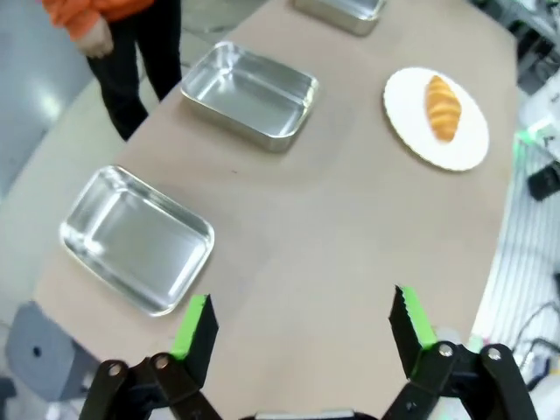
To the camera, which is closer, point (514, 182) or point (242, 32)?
point (242, 32)

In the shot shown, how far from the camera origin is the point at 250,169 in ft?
1.451

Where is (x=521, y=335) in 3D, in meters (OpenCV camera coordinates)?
(0.561, 0.281, 0.547)

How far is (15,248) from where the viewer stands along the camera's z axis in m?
1.168

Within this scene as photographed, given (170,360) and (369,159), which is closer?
(170,360)

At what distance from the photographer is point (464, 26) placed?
2.095ft

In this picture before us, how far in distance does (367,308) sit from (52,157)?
1.637 m

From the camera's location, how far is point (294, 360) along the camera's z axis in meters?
0.369

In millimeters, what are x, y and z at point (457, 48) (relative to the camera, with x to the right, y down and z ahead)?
(421, -394, 598)

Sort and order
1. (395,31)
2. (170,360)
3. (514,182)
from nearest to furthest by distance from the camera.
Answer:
(170,360) < (395,31) < (514,182)

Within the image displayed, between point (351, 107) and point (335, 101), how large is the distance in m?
0.028

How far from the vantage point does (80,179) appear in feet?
4.305

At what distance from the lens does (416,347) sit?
0.335 ft

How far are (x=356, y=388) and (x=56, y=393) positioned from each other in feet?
2.647

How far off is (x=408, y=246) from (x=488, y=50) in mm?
628

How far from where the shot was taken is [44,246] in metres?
1.198

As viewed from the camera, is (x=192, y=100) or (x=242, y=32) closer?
(x=192, y=100)

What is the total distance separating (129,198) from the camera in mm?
405

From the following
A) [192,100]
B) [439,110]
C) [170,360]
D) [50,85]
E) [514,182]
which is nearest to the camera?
[170,360]

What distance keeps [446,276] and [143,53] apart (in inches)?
47.59

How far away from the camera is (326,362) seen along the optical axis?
1.218 feet

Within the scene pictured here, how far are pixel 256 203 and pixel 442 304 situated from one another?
1.006ft

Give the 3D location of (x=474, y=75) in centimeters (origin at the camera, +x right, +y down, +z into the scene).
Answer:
(44.1, -31.5, 57.5)
